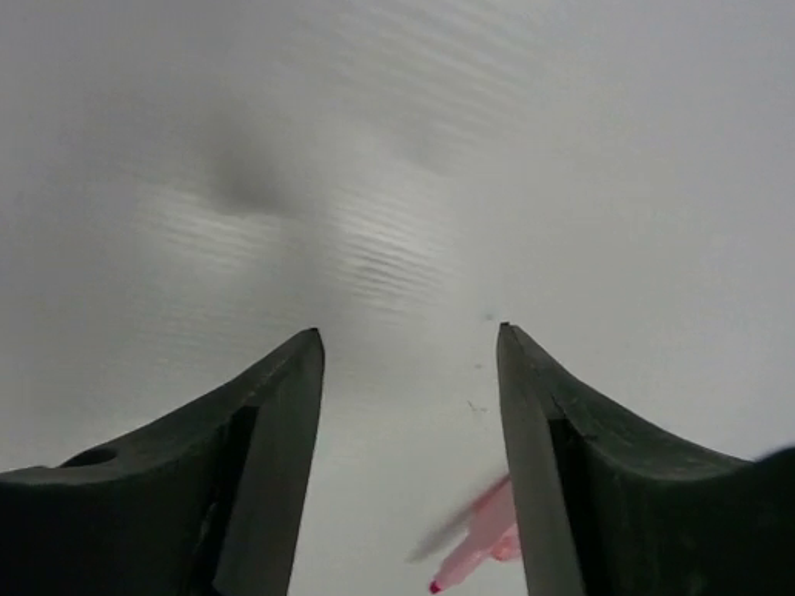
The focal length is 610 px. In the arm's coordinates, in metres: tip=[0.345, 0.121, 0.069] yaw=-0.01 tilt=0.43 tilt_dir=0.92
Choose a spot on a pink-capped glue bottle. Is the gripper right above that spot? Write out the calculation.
Pink-capped glue bottle: at (492, 539)
Where the gripper would land: (371, 245)
Offset right in the picture ≈ 0.042 m
Offset up in the picture ≈ -0.147 m
Picture right, in the arm's axes = (cos(yaw), sin(yaw)) = (cos(-0.01), sin(-0.01)) = (1.000, -0.010)
Picture up, in the arm's axes = (-sin(yaw), cos(yaw)) = (0.010, 1.000)
Move = offset right × picture right + offset up × picture up = 0.042 × (1.000, -0.010) + (-0.147) × (0.010, 1.000) = (0.041, -0.147) m
Goal = tip + move = (0.345, 0.121) + (0.041, -0.147) = (0.386, -0.026) m
Distance to move = √(0.041² + (-0.147)²) = 0.153 m
Lined up (within 0.02 m)? 0.153 ≥ 0.02, so no
